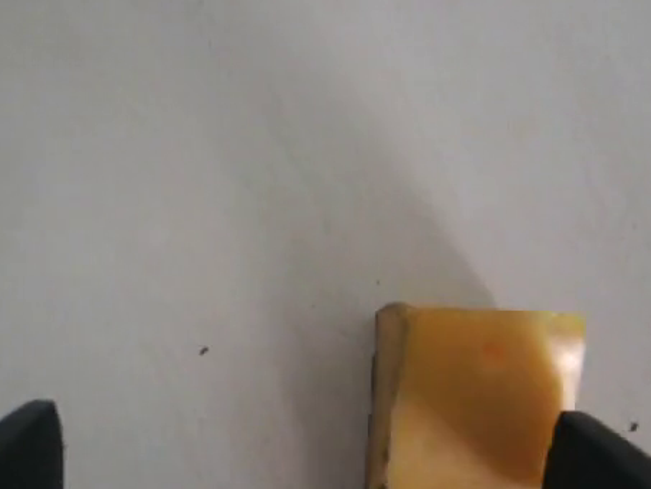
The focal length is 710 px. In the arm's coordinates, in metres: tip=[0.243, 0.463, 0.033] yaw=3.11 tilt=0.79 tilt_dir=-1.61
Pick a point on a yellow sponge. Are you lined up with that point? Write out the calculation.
Yellow sponge: pixel (474, 472)
Where the gripper would land if it went straight down: (311, 486)
Offset right in the picture ≈ 0.028 m
Offset up in the picture ≈ 0.000 m
Picture right, in the arm's axes = (cos(yaw), sin(yaw)) = (cos(3.11), sin(3.11)) = (-1.000, 0.032)
Picture up, in the arm's axes = (-sin(yaw), cos(yaw)) = (-0.032, -1.000)
Move = offset right × picture right + offset up × picture up = 0.028 × (-1.000, 0.032) + 0.000 × (-0.032, -1.000) = (-0.028, 0.001) m
Goal = tip + move = (0.243, 0.463) + (-0.028, 0.001) = (0.215, 0.464) m
Length of the move = √((-0.028)² + 0.001²) = 0.028 m
Lined up (within 0.02 m)? 0.028 ≥ 0.02, so no
